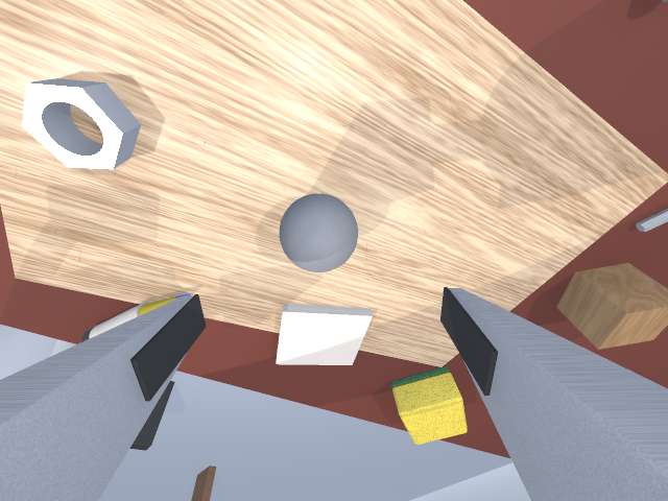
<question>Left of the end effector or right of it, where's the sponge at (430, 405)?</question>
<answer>right</answer>
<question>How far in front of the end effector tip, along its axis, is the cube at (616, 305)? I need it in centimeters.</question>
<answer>about 7.7 centimeters</answer>
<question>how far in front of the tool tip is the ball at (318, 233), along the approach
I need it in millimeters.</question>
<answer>about 27 millimeters</answer>
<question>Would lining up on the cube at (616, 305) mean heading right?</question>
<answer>yes</answer>
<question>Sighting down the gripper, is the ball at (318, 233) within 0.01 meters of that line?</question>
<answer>no</answer>
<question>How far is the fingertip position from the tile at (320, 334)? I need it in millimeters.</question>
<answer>about 123 millimeters</answer>
